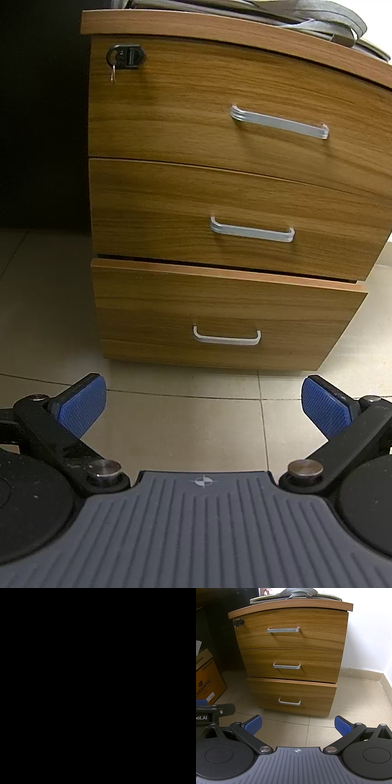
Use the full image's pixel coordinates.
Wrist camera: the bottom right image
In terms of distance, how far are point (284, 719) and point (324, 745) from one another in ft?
0.85

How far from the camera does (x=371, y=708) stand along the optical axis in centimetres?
60.2

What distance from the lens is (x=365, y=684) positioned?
30.62 inches

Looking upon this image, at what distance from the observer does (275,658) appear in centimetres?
39.2

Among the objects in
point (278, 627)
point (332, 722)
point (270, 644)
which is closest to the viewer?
point (278, 627)

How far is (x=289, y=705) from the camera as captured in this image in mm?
532

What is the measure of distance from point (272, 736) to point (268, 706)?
0.525 feet

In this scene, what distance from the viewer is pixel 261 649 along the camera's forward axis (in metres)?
0.37

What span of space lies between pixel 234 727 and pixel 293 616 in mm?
311

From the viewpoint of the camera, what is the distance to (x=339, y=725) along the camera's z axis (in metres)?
0.11

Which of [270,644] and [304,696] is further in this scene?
[304,696]

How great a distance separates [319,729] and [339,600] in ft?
2.03

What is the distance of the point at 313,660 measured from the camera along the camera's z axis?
1.205 feet

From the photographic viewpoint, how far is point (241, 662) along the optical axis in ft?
3.10

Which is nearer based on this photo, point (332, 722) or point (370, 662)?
point (332, 722)

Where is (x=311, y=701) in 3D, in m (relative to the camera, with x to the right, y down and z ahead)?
(0.078, 0.066, 0.480)

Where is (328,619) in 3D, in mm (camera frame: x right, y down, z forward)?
(94, -187, 264)
